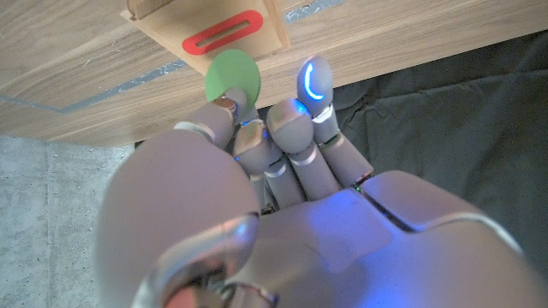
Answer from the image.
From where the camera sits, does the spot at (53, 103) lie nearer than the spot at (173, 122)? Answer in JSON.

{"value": true}

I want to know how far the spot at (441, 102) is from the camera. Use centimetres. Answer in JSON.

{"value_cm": 44.1}

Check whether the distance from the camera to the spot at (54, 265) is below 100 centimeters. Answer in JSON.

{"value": true}

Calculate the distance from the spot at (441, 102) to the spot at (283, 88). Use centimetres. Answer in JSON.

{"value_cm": 36.6}

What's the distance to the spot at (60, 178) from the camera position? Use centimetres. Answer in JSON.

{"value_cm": 54.6}

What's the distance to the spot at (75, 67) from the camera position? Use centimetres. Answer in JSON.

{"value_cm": 27.7}

